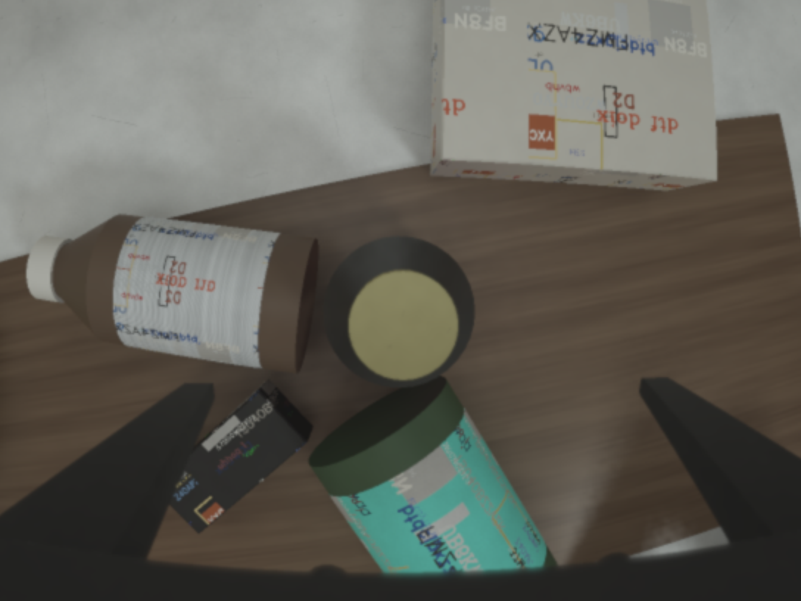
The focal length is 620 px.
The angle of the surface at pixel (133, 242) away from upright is 51 deg.
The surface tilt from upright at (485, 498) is 47 deg.
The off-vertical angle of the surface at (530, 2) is 90 deg.
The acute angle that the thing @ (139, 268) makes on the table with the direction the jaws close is 8 deg.
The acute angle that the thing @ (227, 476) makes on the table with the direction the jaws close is 42 deg.
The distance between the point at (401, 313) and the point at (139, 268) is 122 millimeters.
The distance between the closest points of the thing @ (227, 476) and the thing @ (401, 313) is 46 millimeters.
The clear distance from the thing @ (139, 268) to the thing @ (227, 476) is 11 millimeters.
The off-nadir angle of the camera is 5 deg.
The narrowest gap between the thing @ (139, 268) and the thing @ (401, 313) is 11 millimeters.
